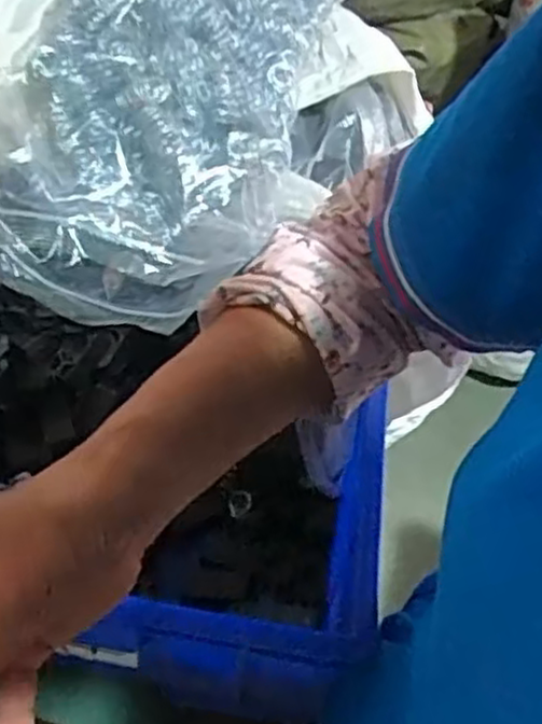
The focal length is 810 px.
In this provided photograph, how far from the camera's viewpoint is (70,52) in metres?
0.43

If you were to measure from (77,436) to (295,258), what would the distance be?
25.3cm

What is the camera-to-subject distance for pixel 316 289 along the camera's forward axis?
1.141 ft

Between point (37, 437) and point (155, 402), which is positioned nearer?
point (155, 402)

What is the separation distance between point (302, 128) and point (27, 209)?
0.636ft

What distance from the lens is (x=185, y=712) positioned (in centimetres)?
50.4

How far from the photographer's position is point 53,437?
0.54 meters

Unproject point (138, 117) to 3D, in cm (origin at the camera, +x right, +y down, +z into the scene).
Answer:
(-7.4, -13.6, 45.3)

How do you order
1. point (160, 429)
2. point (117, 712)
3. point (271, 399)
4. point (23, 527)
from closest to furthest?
point (23, 527) < point (160, 429) < point (271, 399) < point (117, 712)

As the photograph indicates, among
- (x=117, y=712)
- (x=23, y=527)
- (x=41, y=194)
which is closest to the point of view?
(x=23, y=527)

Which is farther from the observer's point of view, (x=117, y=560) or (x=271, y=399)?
(x=271, y=399)

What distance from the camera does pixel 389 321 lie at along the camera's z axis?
1.186 feet

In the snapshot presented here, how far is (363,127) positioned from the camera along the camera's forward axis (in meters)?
0.51

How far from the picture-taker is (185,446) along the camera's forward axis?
327 mm

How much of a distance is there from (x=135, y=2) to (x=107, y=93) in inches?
1.94

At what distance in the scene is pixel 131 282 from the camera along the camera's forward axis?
464 mm

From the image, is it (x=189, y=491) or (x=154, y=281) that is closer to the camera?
(x=189, y=491)

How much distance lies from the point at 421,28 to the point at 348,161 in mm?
1159

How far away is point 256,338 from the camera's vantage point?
1.143 feet

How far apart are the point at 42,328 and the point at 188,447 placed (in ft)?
0.69

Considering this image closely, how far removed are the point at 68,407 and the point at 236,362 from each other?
0.23m

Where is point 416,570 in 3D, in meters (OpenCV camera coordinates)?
(0.262, 0.375, 1.464)

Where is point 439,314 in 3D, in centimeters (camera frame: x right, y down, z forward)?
(7.0, -2.0, 33.8)
